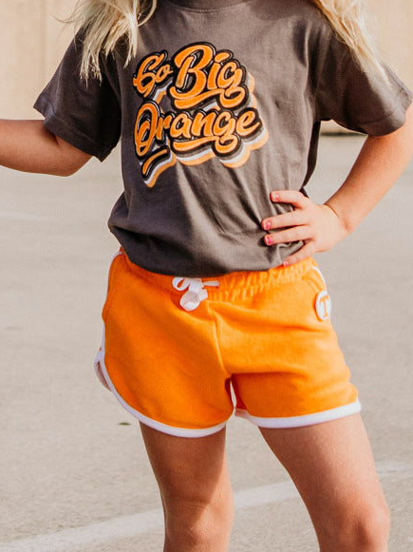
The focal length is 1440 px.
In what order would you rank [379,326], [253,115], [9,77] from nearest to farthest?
[253,115] < [379,326] < [9,77]

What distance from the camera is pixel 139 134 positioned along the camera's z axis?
235 cm

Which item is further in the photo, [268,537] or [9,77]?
[9,77]

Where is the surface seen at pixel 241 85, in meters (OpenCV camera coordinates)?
(0.06, -0.30, 2.30)

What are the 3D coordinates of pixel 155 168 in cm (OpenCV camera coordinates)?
(-8, -17, 232)

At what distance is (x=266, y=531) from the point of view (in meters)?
3.77

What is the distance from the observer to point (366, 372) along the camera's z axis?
17.8 ft

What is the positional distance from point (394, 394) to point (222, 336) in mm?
2951

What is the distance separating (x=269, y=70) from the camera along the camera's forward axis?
2311 mm

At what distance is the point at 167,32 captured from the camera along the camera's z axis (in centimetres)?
235

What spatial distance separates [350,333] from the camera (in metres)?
6.02

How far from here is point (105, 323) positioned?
2432 millimetres

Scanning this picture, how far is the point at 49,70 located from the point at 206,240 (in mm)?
12147

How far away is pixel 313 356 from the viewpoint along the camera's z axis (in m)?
2.29

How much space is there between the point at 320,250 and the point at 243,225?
21 cm

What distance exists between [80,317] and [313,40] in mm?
4034

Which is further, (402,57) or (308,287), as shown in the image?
(402,57)

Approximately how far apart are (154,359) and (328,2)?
0.64 meters

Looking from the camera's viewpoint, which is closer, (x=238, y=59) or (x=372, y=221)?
(x=238, y=59)

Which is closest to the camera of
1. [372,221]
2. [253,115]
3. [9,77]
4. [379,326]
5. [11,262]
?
[253,115]

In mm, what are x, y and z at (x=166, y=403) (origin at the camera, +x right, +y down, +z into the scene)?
(-65, 207, 2333)

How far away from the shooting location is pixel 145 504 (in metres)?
3.98

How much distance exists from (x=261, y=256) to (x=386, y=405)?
2.79 m
